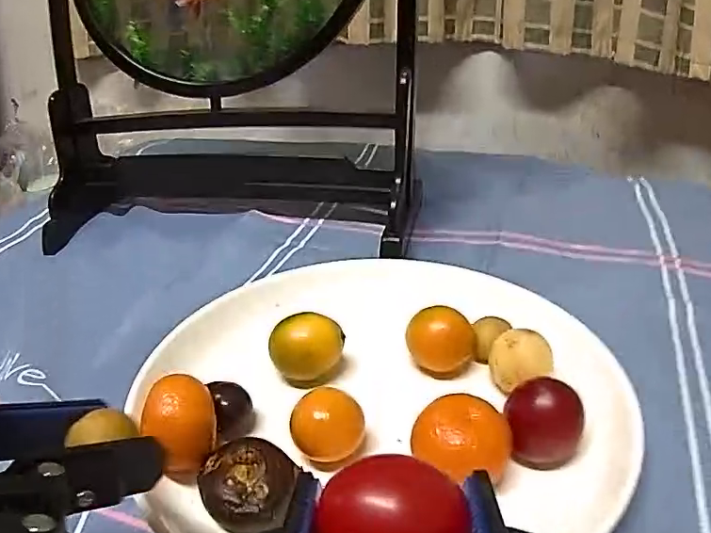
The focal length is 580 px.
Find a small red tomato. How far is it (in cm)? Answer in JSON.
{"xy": [391, 520], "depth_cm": 10.2}
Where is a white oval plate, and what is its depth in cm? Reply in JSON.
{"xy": [573, 503], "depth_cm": 25.0}
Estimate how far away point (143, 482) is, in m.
0.161
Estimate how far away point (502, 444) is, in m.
0.248
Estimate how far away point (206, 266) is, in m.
0.443
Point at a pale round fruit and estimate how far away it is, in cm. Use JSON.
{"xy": [522, 354], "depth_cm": 30.2}
